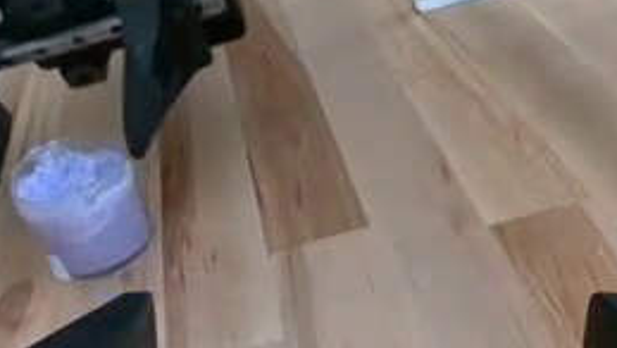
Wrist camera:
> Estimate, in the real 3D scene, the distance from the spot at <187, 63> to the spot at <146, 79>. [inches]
1.6 inches
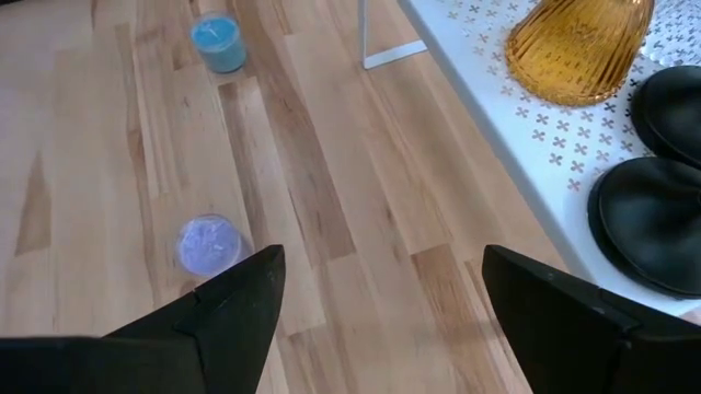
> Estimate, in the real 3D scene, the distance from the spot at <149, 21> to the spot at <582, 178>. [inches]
20.1 inches
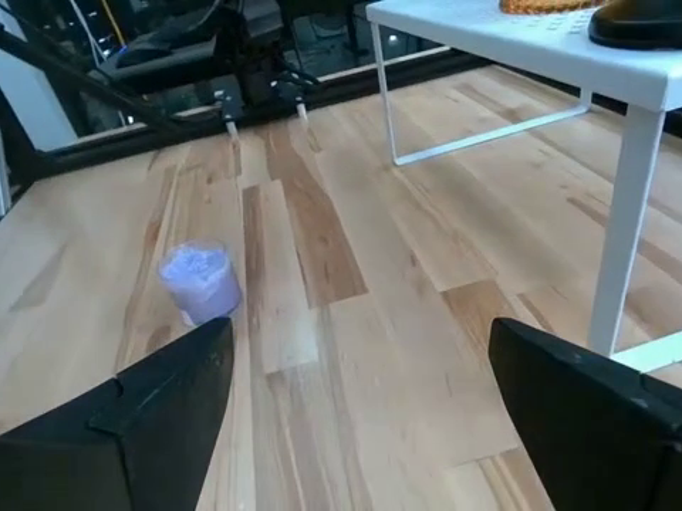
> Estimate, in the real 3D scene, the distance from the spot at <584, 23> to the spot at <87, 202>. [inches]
21.8 inches
